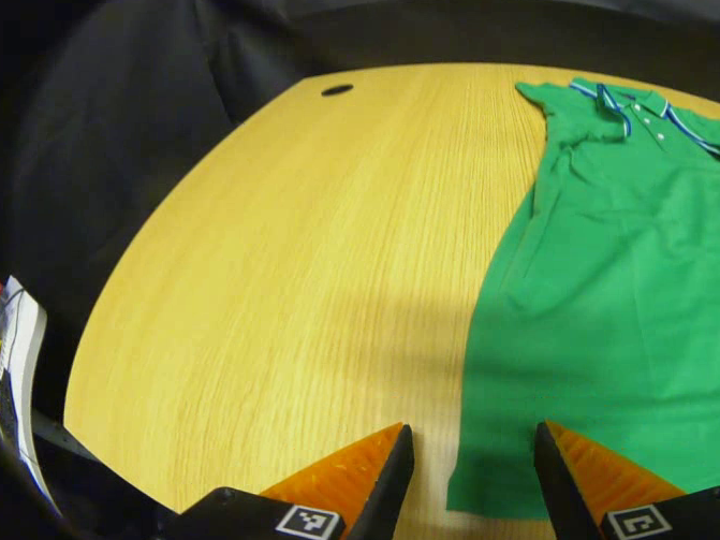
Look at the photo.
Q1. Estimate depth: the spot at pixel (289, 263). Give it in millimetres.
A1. It's 239 millimetres away.

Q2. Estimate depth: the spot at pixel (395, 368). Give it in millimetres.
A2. It's 168 millimetres away.

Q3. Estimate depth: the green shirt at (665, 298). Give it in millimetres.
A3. It's 141 millimetres away.

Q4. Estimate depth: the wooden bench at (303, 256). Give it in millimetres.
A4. It's 240 millimetres away.

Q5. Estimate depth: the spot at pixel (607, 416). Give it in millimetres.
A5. It's 115 millimetres away.

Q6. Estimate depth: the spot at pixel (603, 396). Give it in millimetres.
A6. It's 122 millimetres away.

